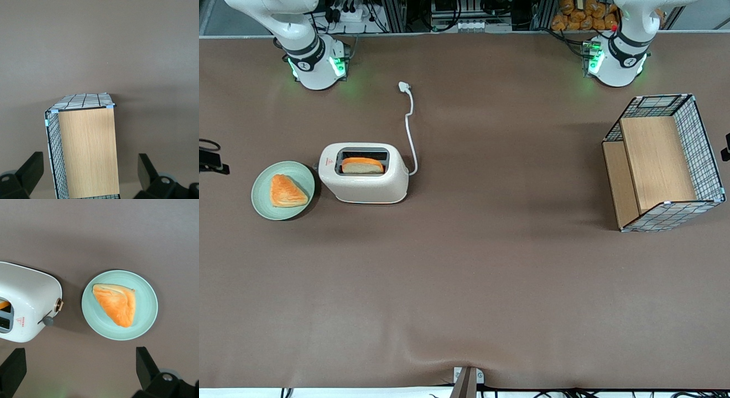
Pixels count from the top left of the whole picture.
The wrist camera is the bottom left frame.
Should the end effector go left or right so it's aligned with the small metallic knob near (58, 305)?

From what I can see, left.

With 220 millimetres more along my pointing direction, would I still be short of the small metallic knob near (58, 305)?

yes

